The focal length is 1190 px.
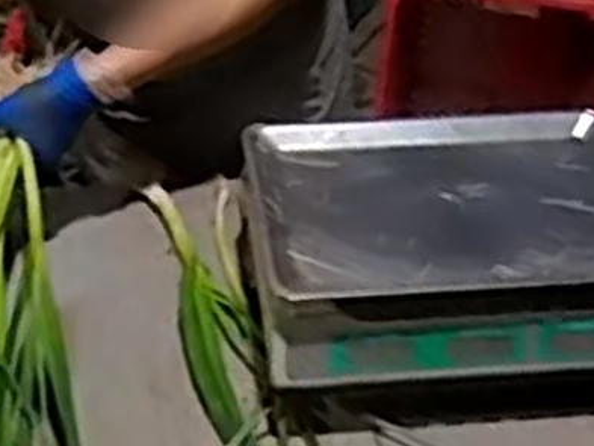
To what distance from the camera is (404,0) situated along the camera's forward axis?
203.1cm

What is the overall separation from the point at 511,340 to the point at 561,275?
2.51 inches

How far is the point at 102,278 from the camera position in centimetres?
107.8

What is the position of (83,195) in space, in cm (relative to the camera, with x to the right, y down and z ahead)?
(-21.3, -2.8, 122.7)

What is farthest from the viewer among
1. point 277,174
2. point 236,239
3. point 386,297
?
point 236,239

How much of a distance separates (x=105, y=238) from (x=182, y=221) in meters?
0.072

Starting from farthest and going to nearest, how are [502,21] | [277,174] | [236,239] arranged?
[502,21], [236,239], [277,174]

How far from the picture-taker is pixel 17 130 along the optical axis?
1062 millimetres

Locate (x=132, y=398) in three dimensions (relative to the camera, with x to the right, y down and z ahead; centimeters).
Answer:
(-13.0, 13.8, 98.2)

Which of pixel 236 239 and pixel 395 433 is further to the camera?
pixel 236 239

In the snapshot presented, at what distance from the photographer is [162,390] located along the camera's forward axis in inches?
38.94

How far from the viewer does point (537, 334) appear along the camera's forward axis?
926mm

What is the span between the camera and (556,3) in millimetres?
1988

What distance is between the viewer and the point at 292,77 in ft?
4.021

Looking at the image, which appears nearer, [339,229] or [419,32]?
[339,229]

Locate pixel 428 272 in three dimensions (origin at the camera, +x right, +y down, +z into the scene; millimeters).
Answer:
(102, 39, 926)

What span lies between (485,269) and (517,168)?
16.1cm

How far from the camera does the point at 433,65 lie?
2256 mm

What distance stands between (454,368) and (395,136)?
0.249 meters

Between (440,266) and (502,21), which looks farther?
(502,21)

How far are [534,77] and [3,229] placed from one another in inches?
57.23

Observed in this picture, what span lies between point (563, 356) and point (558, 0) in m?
1.179

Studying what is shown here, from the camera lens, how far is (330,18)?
120.4cm
